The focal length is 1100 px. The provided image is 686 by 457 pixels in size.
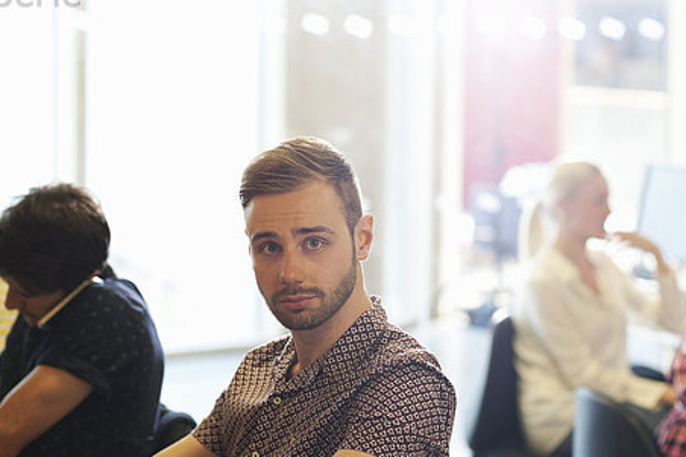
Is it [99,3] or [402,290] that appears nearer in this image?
[99,3]

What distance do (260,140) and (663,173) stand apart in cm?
167

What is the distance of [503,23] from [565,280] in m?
5.17

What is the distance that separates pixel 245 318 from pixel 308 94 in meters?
1.04

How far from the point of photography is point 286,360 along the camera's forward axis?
1699mm

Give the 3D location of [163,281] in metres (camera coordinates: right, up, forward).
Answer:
(-0.74, -0.22, 4.50)

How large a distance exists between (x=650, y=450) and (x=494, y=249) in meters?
5.29

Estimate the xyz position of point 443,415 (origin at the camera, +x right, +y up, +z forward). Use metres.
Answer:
(0.14, -0.25, 1.48)

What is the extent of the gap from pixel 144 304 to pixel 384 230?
3.32 m

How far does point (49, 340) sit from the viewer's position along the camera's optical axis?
6.82 feet

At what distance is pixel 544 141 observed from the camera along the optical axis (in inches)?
335

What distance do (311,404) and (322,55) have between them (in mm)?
3551

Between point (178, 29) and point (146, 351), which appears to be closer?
point (146, 351)

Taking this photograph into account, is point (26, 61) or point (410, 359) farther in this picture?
point (26, 61)

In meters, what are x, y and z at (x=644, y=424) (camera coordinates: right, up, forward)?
(0.69, -0.45, 2.54)

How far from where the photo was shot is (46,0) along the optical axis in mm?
3821

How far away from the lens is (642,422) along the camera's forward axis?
99.7 inches

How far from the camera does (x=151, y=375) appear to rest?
2067 mm

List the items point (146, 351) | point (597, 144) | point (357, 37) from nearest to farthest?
point (146, 351)
point (357, 37)
point (597, 144)

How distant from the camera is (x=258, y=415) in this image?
1645 mm

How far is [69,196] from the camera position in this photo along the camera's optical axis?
212cm

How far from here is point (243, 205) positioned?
1.63 meters

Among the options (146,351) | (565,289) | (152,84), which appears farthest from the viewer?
(152,84)
